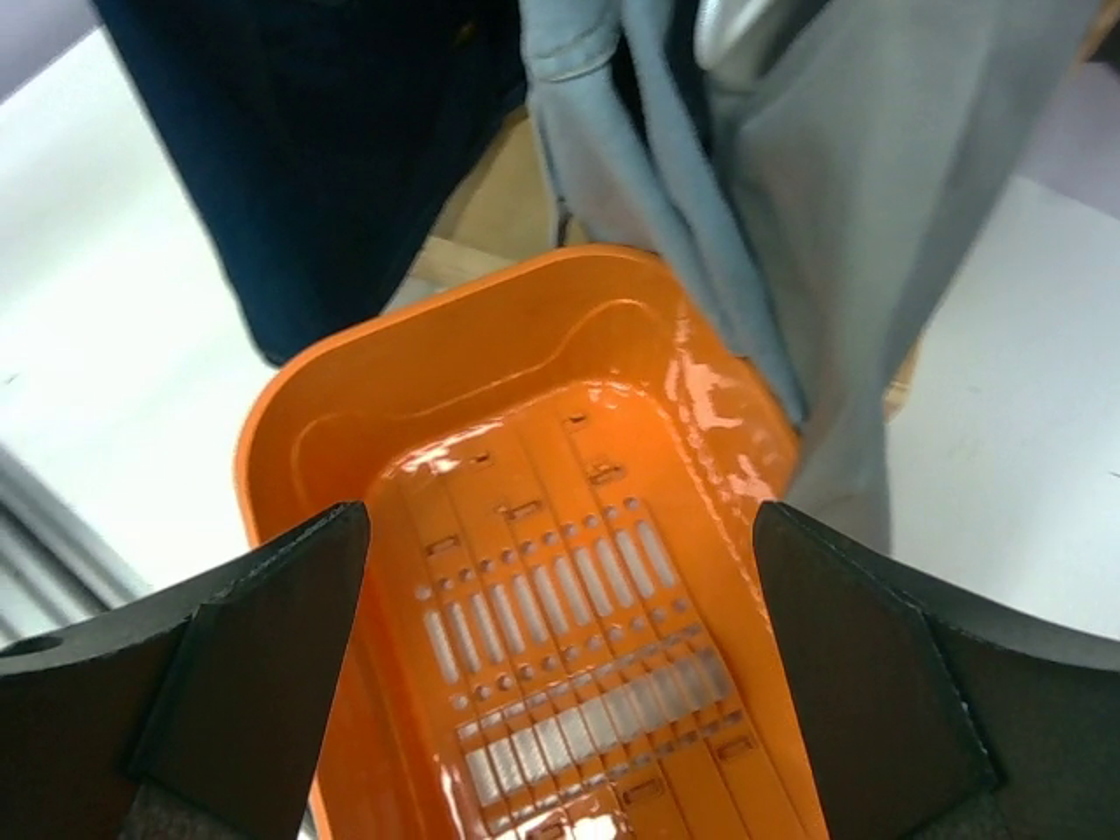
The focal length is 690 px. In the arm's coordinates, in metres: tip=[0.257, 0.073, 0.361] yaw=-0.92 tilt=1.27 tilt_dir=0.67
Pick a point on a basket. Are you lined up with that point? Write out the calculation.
Basket: pixel (438, 307)
Spot straight below the gripper: (589, 651)
Error right in the image ≈ -0.080 m
Error up in the image ≈ 0.173 m
Image right, in the arm's axes = (cos(yaw), sin(yaw)) = (cos(-0.92), sin(-0.92)) = (0.606, -0.796)
Image up, in the arm's axes = (-sin(yaw), cos(yaw)) = (0.796, 0.606)
Move = error right × image right + error up × image up = -0.080 × (0.606, -0.796) + 0.173 × (0.796, 0.606) = (0.089, 0.169) m
New position = tip + move = (0.257, 0.073) + (0.089, 0.169) = (0.346, 0.242) m
Length of the move = √(0.089² + 0.169²) = 0.191 m
Lined up (within 0.02 m)? 0.191 ≥ 0.02, so no
